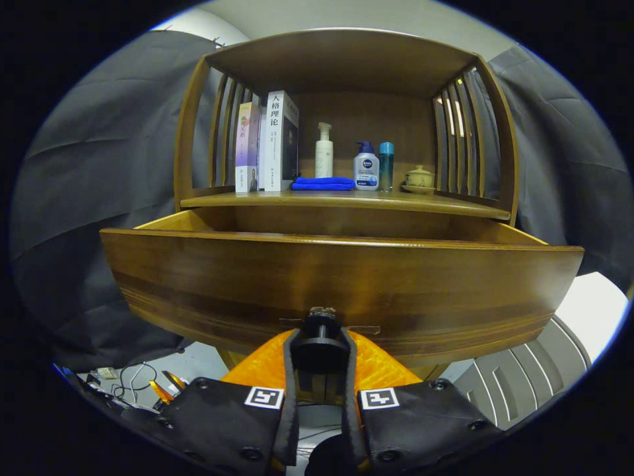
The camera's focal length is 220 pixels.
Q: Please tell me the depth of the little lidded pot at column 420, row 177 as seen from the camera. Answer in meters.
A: Maybe 0.464 m.
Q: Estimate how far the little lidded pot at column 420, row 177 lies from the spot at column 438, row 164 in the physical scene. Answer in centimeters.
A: Around 12.1 cm.
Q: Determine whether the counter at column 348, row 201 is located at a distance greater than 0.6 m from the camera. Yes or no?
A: No
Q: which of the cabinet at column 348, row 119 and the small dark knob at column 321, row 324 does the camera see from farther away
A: It would be the cabinet.
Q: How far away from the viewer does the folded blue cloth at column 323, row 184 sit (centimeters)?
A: Its depth is about 44.7 cm.
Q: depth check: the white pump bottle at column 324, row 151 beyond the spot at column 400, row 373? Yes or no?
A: Yes
